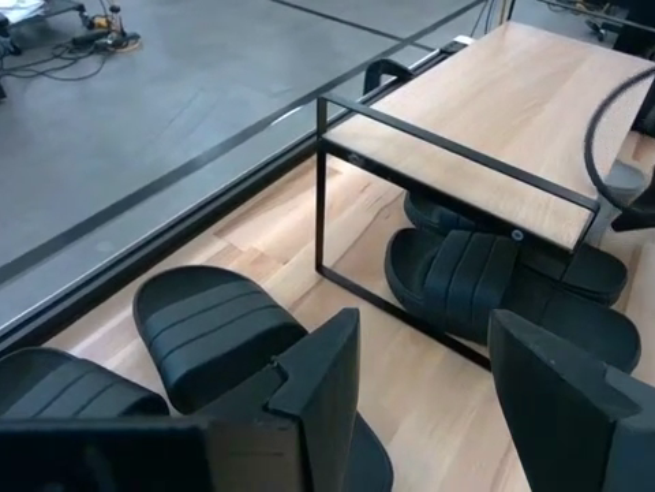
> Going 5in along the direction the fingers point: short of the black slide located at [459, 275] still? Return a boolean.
true
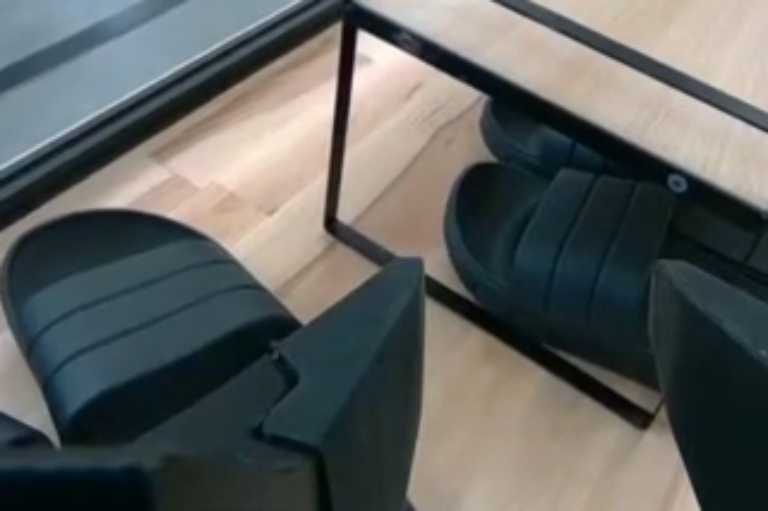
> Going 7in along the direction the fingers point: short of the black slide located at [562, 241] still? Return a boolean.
true
